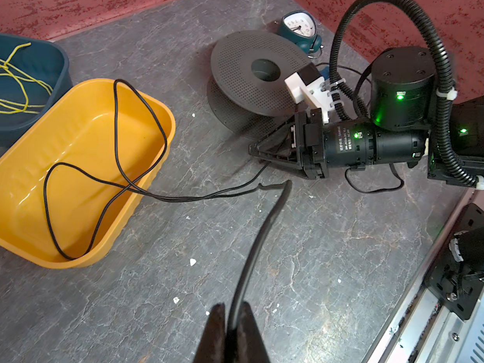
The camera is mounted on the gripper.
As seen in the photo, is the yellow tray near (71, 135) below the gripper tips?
No

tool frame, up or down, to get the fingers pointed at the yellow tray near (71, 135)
Down

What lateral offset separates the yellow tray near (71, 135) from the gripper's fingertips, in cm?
Left 24.0 centimetres

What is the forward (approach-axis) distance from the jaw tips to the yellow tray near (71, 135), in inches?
12.8 inches

